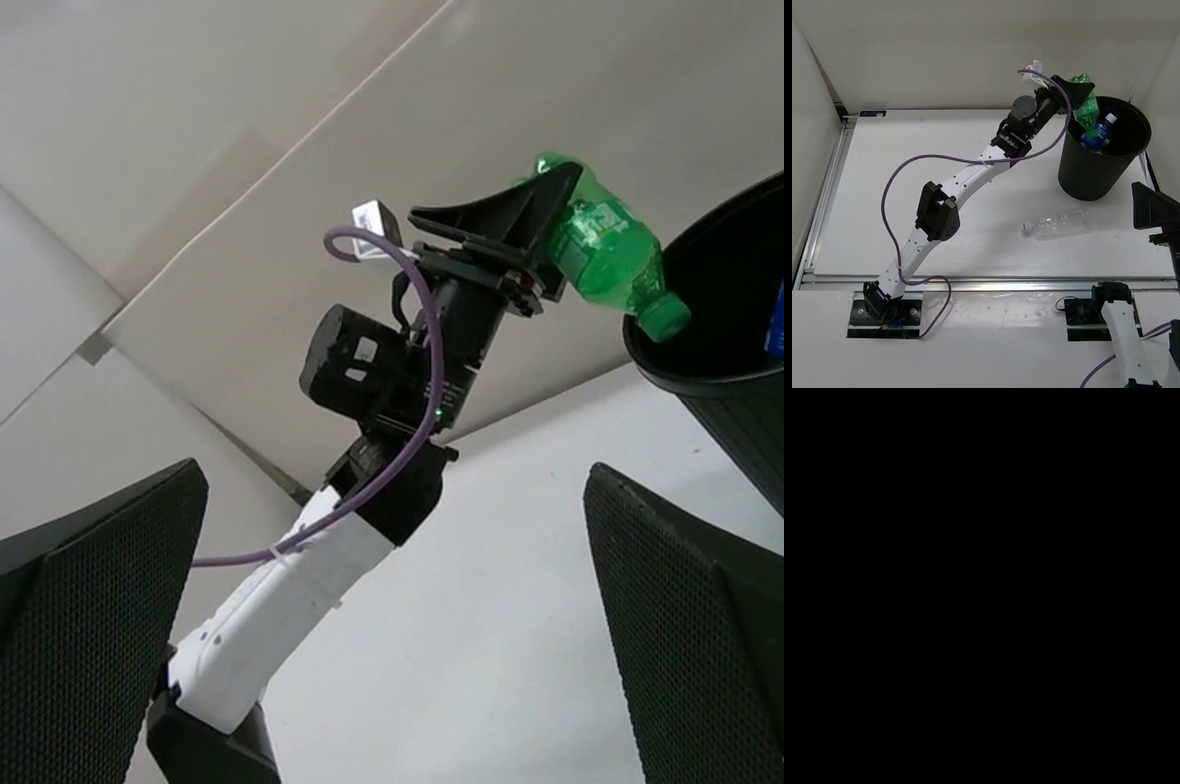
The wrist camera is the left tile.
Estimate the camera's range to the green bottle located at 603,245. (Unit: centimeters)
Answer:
I'd say 41.7 cm.
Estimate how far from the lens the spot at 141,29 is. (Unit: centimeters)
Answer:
82.8 cm.
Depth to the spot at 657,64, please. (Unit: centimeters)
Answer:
Close to 67.7 cm.
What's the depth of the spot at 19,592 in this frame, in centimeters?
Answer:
Around 8.4 cm.
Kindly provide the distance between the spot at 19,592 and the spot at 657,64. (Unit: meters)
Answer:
roughly 0.780 m
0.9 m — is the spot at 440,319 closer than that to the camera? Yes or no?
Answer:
yes
